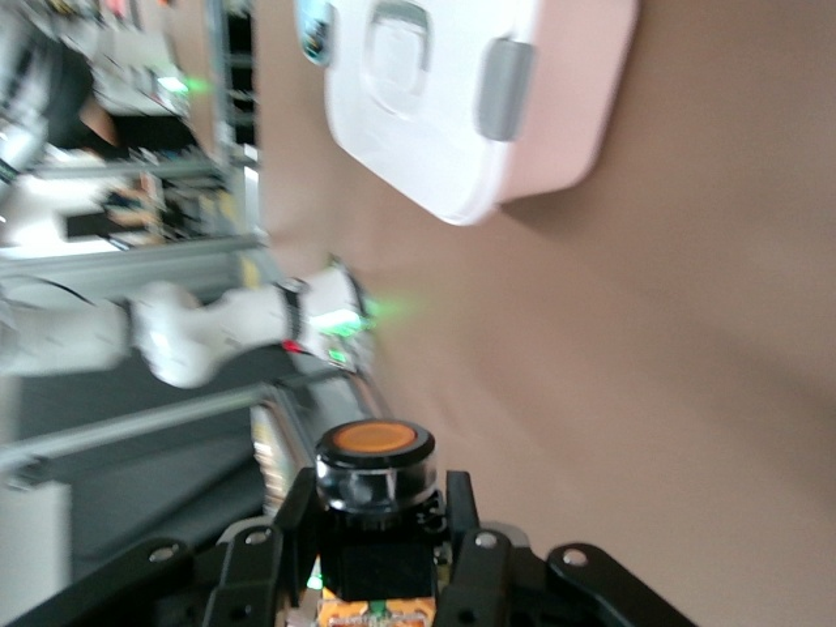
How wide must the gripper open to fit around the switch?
3.2 centimeters

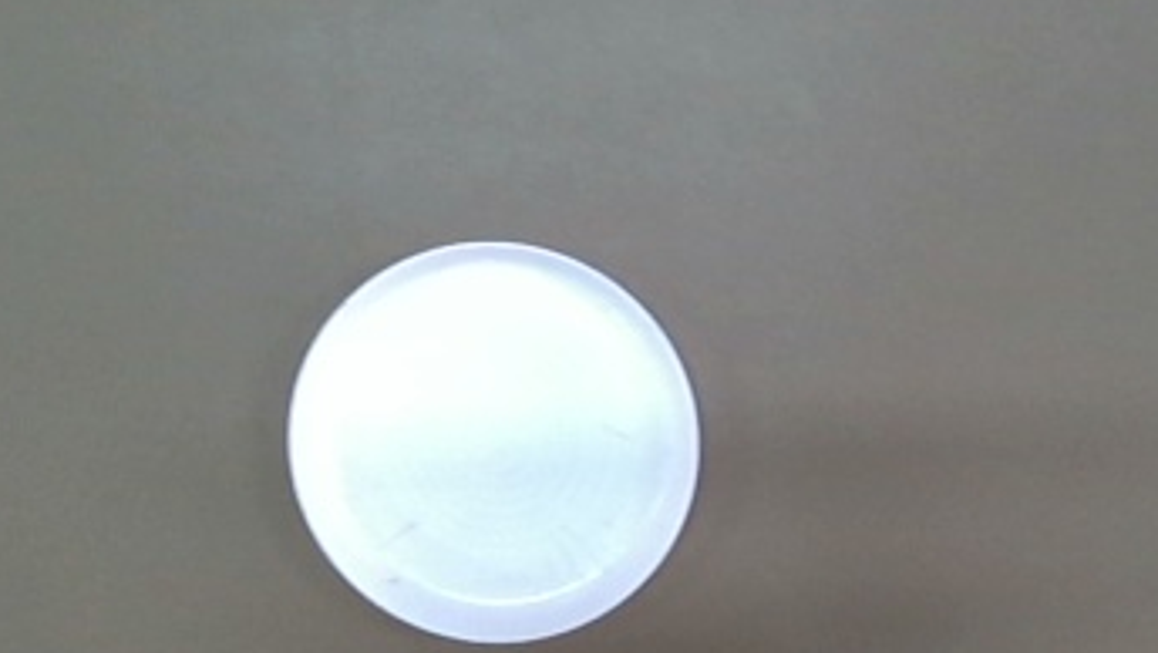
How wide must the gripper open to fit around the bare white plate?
18.7 centimeters

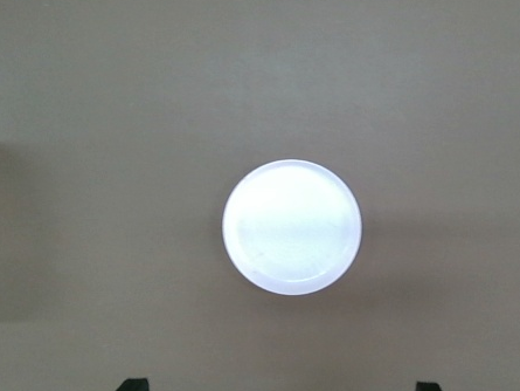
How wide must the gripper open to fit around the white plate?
18.8 centimeters

